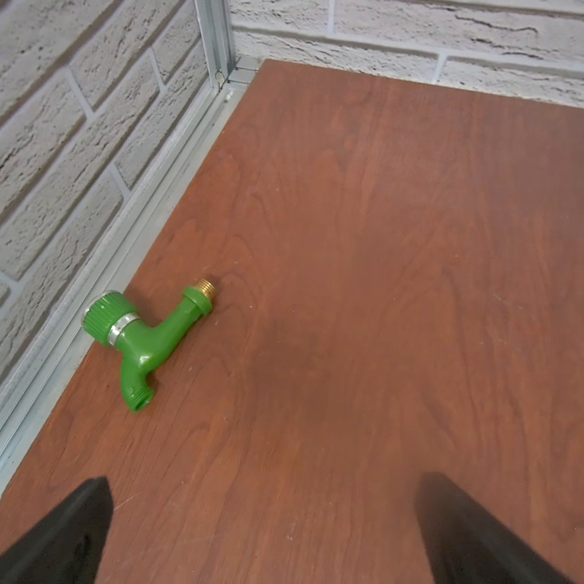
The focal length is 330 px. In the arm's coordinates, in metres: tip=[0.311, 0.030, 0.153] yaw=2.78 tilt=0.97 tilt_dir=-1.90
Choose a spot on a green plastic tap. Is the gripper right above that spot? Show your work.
Green plastic tap: at (113, 323)
Going straight down, the gripper lands at: (279, 487)
Offset right in the image ~ -0.126 m
Offset up in the image ~ 0.106 m
Image right, in the arm's axes = (cos(yaw), sin(yaw)) = (cos(2.78), sin(2.78)) = (-0.935, 0.354)
Image up, in the arm's axes = (-sin(yaw), cos(yaw)) = (-0.354, -0.935)
Move = offset right * image right + offset up * image up = -0.126 * (-0.935, 0.354) + 0.106 * (-0.354, -0.935) = (0.080, -0.144) m
New position = tip + move = (0.311, 0.030) + (0.080, -0.144) = (0.391, -0.114) m
Distance to move = sqrt(0.080**2 + (-0.144)**2) = 0.165 m
Lined up (within 0.02 m)? 0.165 >= 0.02, so no
